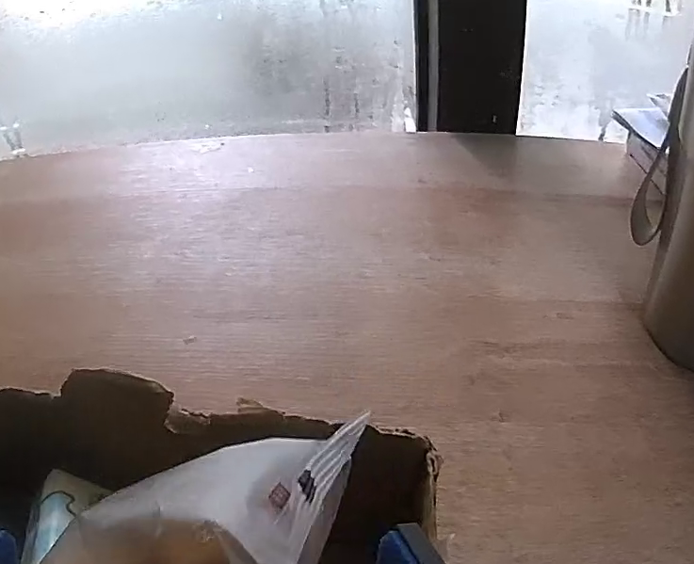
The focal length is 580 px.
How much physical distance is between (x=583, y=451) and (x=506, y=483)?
4.1 cm

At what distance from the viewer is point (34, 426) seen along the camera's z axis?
0.166 meters

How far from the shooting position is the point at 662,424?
239mm

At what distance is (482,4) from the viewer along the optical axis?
1.215 feet

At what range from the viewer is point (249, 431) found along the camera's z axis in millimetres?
157

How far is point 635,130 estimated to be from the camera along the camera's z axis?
0.366 meters

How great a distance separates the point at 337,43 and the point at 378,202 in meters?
0.167

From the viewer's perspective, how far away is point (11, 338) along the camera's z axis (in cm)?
27.5

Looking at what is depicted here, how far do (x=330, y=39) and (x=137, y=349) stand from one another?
0.300 meters

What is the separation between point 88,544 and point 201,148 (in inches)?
13.49

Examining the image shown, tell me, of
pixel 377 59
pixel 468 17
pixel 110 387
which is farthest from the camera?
pixel 377 59

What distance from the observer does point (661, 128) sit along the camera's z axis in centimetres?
36.2

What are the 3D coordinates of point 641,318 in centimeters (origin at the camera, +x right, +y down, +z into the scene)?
(16.2, 1.3, 28.7)

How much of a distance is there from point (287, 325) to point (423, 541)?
7.38 inches

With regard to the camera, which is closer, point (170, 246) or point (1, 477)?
point (1, 477)

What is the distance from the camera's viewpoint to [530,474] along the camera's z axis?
0.223 meters

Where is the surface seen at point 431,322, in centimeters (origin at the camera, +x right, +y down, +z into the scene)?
(4.2, 1.9, 28.4)

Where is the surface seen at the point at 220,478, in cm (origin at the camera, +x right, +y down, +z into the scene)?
(-2.7, 4.3, 12.1)

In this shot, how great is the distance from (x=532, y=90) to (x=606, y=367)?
9.68 inches

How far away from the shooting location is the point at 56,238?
339 mm

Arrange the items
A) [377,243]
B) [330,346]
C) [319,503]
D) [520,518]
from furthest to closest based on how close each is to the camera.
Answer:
[377,243]
[330,346]
[520,518]
[319,503]

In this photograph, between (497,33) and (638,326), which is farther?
(497,33)

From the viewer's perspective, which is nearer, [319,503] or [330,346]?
[319,503]
